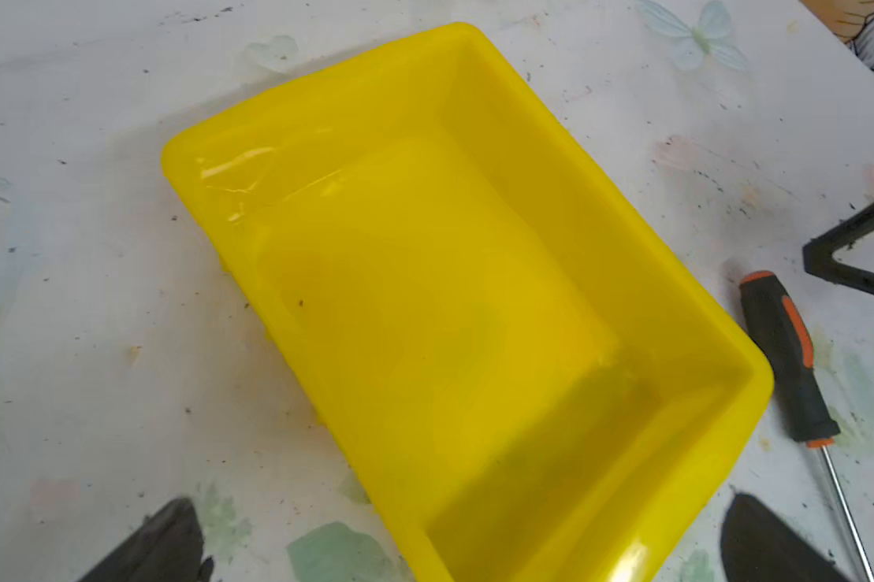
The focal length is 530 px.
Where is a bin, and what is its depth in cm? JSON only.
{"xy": [317, 85], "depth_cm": 25.9}
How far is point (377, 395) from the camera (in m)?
0.271
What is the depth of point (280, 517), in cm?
24.0
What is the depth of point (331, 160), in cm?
30.4
